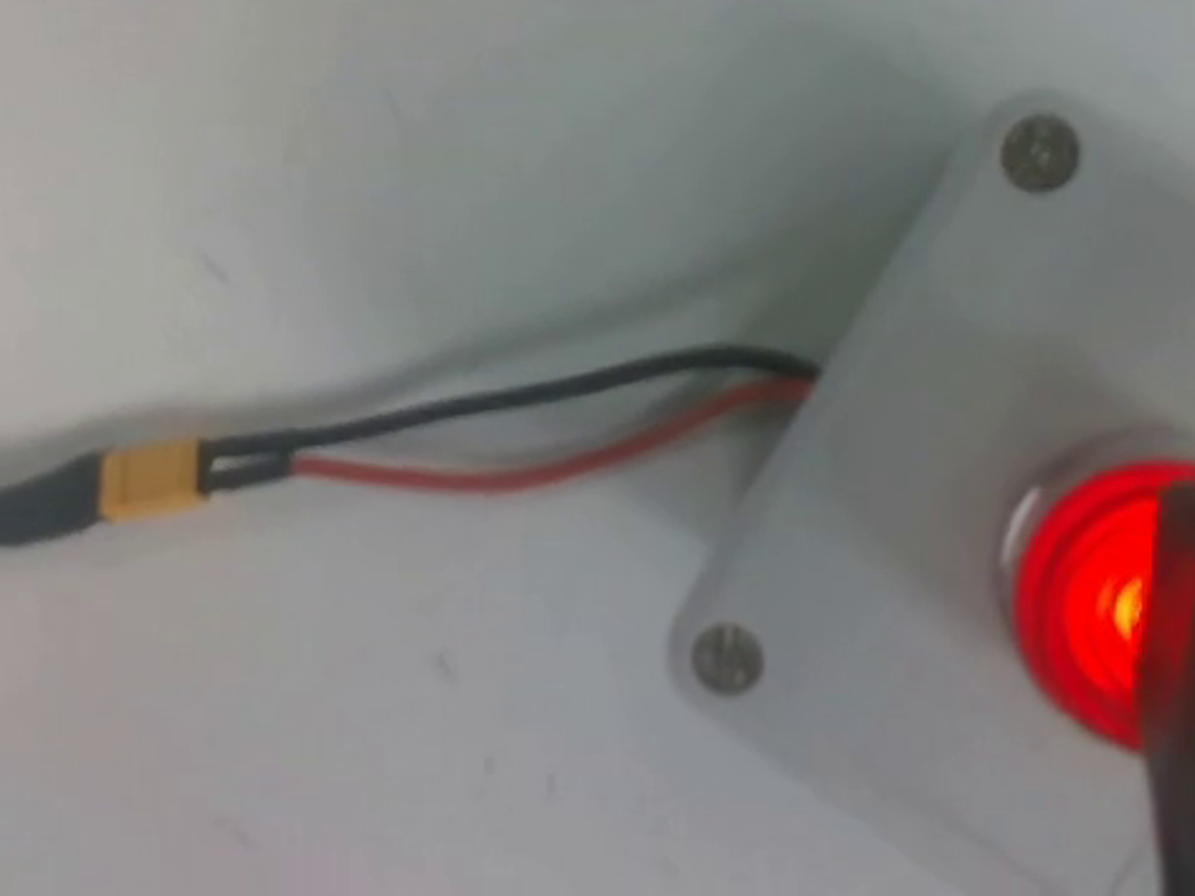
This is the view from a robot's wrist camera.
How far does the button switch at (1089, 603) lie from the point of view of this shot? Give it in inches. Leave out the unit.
5.3
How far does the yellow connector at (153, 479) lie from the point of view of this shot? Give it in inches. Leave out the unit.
9.2
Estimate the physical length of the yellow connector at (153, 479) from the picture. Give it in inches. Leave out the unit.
0.6
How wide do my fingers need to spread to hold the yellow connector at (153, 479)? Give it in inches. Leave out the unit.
0.4
